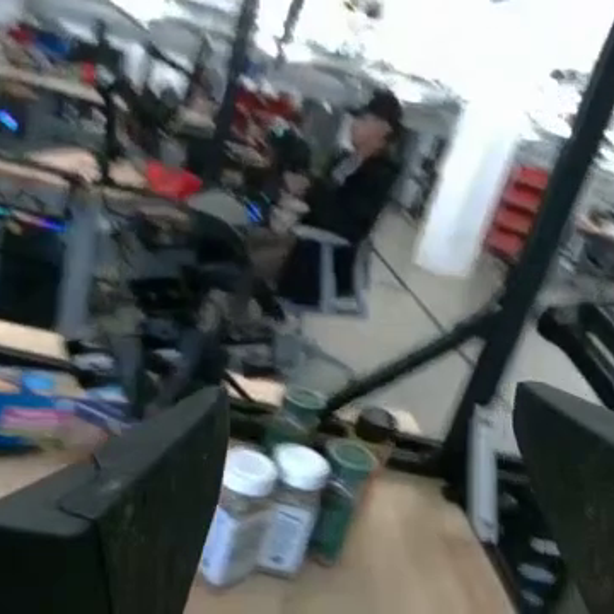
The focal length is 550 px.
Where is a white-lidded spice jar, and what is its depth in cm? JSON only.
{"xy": [302, 466], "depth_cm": 45.7}
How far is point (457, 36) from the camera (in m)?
4.018
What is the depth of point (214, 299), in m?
0.490
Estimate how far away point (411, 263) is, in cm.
459.5
